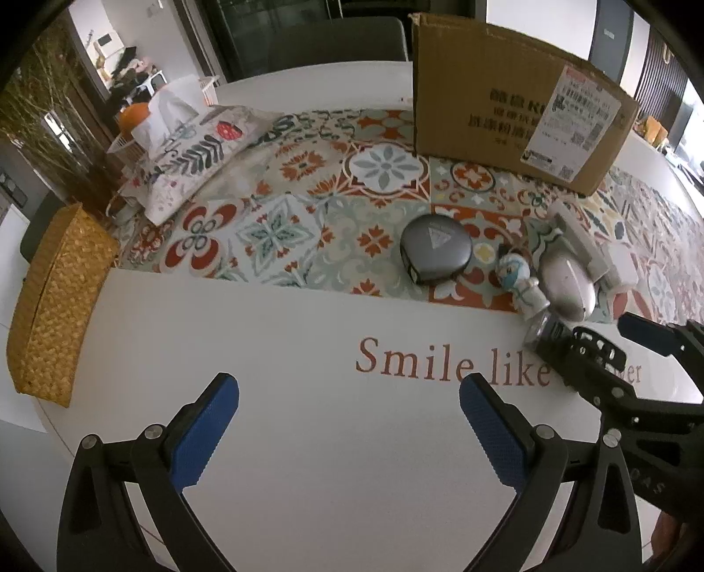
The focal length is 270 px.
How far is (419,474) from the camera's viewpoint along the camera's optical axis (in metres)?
0.146

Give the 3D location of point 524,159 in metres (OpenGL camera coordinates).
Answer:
(0.186, 0.148, -0.214)

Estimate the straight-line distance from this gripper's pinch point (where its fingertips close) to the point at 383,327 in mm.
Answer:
66

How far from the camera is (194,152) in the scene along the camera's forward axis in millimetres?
252

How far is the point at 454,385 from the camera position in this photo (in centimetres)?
16.6

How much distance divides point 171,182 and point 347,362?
0.280 metres

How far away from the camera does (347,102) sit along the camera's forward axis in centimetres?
34.0

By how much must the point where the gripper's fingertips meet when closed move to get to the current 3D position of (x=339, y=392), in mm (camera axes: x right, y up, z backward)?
(-6, -28, -45)

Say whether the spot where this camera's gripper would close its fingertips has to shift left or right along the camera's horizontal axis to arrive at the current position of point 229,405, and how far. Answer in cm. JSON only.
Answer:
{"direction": "left", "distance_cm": 4.9}

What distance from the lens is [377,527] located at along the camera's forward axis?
0.133 metres

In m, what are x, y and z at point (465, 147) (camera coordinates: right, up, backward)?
(0.122, 0.158, -0.231)

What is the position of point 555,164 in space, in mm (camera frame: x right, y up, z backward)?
(221, 145, -200)

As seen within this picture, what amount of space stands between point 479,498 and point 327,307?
181 mm

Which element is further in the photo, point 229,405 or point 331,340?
point 331,340

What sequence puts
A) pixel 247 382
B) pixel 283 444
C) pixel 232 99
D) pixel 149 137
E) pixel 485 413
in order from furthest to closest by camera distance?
1. pixel 232 99
2. pixel 149 137
3. pixel 247 382
4. pixel 283 444
5. pixel 485 413

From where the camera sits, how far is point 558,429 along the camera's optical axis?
0.138 m

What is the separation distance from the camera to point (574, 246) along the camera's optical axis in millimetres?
168

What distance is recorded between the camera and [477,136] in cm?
21.3

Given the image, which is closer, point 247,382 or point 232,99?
point 247,382

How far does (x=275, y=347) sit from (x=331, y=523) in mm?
137

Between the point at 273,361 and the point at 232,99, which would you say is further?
the point at 232,99

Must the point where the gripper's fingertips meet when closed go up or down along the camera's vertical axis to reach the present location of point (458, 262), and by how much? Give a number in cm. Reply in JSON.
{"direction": "up", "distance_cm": 6.0}

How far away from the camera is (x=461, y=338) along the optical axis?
17.9cm

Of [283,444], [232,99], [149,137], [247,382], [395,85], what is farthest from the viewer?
[232,99]

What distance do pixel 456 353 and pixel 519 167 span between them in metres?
0.218

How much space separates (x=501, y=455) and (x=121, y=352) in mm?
328

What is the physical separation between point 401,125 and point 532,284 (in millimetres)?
261
